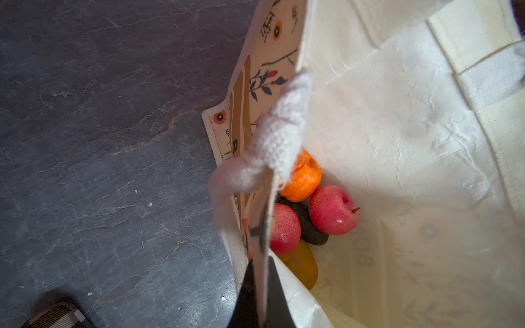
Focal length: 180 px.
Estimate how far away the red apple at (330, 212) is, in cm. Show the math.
Actual size ≈ 6.1 cm
Edge pixels: (314, 226), (350, 197)
Size in pixels = sqrt((350 - 314)^2 + (226 - 197)^2) = 46 px
Depth = focal length * actual size / size in pixels = 180 * 6.1 / 46 = 23.9 cm
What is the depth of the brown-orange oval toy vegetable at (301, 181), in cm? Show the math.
Actual size ≈ 6.8 cm
Edge pixels: (292, 201), (313, 159)
Size in pixels = sqrt((313 - 292)^2 + (201 - 159)^2) = 47 px
Depth = focal length * actual size / size in pixels = 180 * 6.8 / 47 = 26.0 cm
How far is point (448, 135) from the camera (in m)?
0.181
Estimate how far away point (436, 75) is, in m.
0.166
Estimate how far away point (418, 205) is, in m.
0.229
